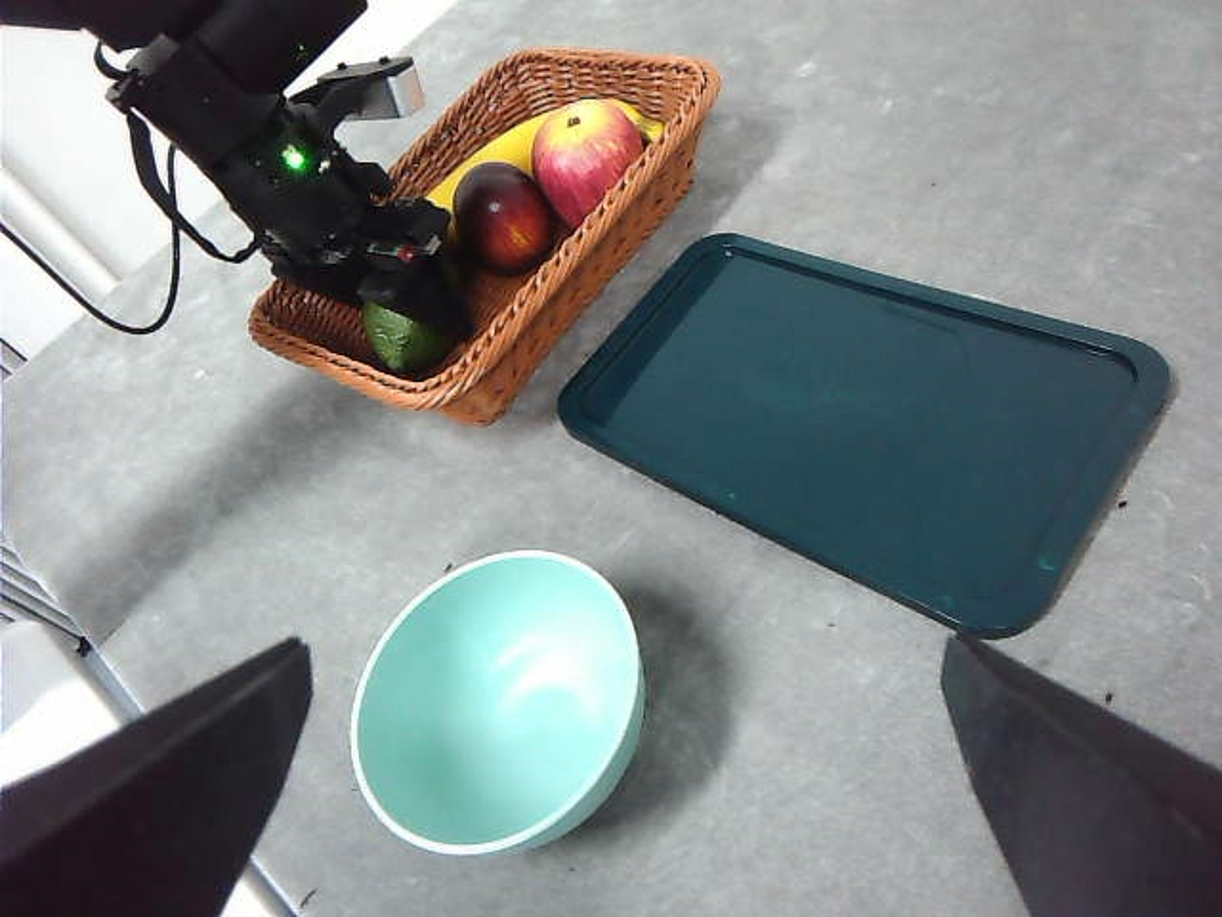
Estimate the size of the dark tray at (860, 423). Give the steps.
Real size: about 27.2 cm
Edge pixels: (649, 290), (1107, 515)
Apparent size = sqrt((1107 - 649)^2 + (515 - 290)^2) = 510 px
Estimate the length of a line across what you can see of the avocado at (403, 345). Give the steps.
Real size: about 4.4 cm
Edge pixels: (365, 330), (438, 360)
Apparent size = sqrt((438 - 365)^2 + (360 - 330)^2) = 79 px
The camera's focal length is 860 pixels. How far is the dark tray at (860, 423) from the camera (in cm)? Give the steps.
Depth = focal length * real size / apparent size = 860 * 27.2 / 510 = 45.9 cm
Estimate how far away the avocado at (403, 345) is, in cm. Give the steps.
Depth = focal length * real size / apparent size = 860 * 4.4 / 79 = 47.9 cm
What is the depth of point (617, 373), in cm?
48.9
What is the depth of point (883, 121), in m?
0.555
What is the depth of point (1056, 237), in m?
0.455
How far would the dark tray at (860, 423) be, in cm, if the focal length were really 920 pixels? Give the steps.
Depth = focal length * real size / apparent size = 920 * 27.2 / 510 = 49.1 cm
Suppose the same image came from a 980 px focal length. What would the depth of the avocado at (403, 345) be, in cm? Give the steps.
Depth = focal length * real size / apparent size = 980 * 4.4 / 79 = 54.6 cm
